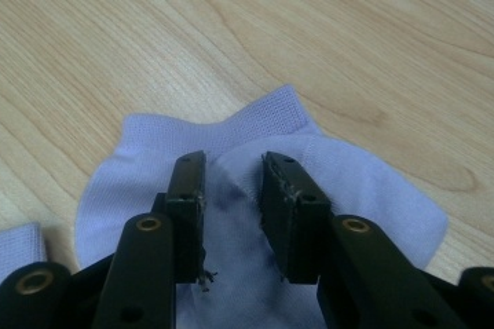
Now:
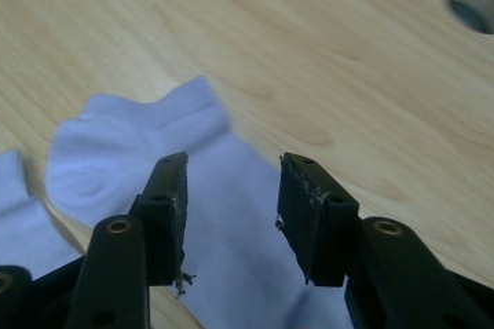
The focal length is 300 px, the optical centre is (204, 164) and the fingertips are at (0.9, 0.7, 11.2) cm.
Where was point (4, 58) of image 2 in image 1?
[15, 83]
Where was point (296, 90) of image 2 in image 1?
[417, 108]
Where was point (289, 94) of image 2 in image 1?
[408, 115]
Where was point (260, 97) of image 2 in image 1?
[367, 122]
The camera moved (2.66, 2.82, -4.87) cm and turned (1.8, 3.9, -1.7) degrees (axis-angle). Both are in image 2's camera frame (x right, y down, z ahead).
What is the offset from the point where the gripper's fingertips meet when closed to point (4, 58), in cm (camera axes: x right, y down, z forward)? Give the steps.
Same point in image 1: (15, 83)
Lens distortion: small
Without the rotation = (15, 83) rotated by (-1.8, -3.9, 1.7) degrees = (-11, 83)
Shift in y = 83 − 58 = 25 px
Pixels from centre = 83 − 164 = -81 px
Depth = (focal length × move down − pixels from centre × move ahead) / shift = (300 × 2.82 − (-81) × (-4.87)) / 25 = (846 − 394.47) / 25 = 451.53 / 25 = 18.1 cm
Right of the camera ≈ -12.2 cm
Down from the camera ≈ -6.5 cm
Offset = (right, down, depth) − fingertips = (-12.2, -6.5, 18.1) − (0.9, 0.7, 11.2) = (-13.1, -7.2, 6.9) cm
Is that point where the fingertips would close? no
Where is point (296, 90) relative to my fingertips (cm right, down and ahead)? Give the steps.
Same point in image 1: (417, 108)
Lens distortion: small
Without the rotation = (417, 108) rotated by (-1.8, -3.9, 1.7) degrees = (388, 126)
Shift in x = 388 − 296 = 92 px
Pixels from centre = 388 − 204 = 184 px
Depth = (focal length × move right − pixels from centre × move ahead) / shift = (300 × 2.66 − 184 × (-4.87)) / 92 = (798 − (-896.08)) / 92 = 1694.08 / 92 = 18.4 cm
Right of the camera = (x − centre x) × depth / focal length = (296 − 204) × 18.4 / 300 = 5.6 cm
Down from the camera = (y − centre y) × depth / focal length = (90 − 164) × 18.4 / 300 = -4.5 cm
Offset = (right, down, depth) − fingertips = (5.6, -4.5, 18.4) − (0.9, 0.7, 11.2) = (4.7, -5.2, 7.2) cm
Is that point where the fingertips would close? no
